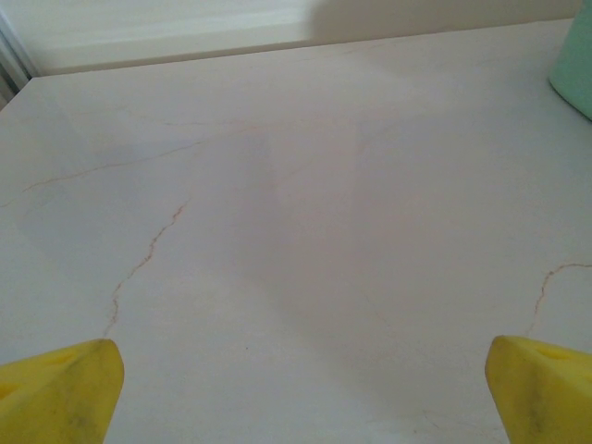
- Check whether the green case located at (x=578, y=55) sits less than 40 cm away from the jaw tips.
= Yes
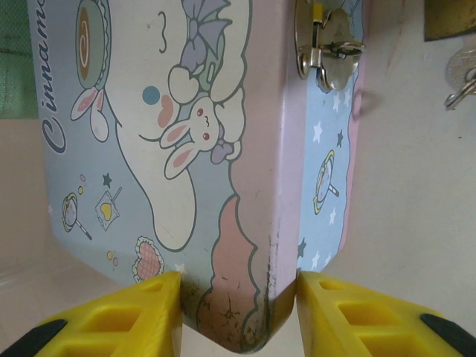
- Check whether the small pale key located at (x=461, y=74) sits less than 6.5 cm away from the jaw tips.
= No
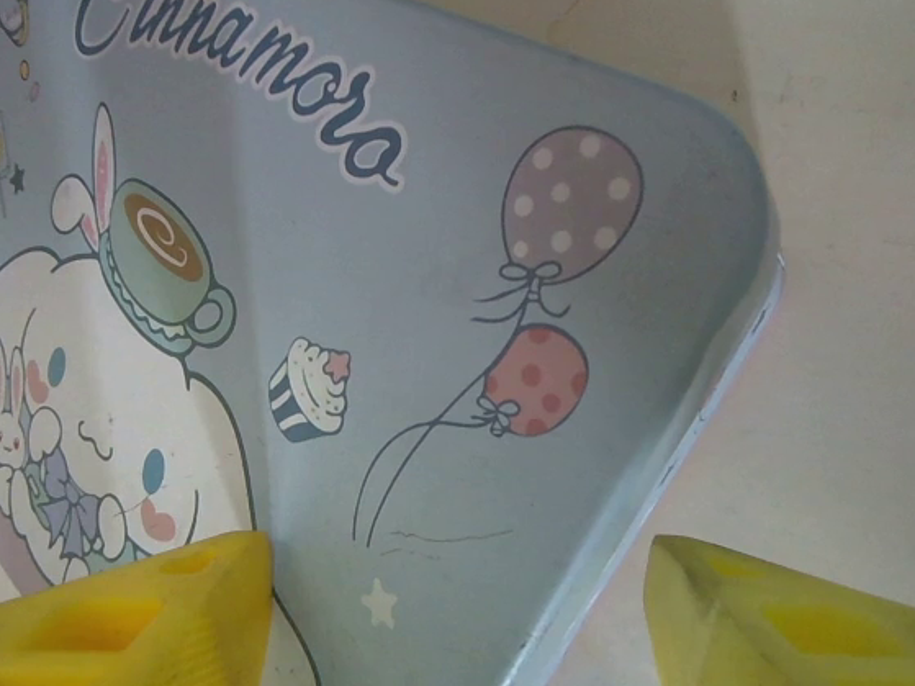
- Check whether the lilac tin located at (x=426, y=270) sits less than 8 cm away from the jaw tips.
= Yes
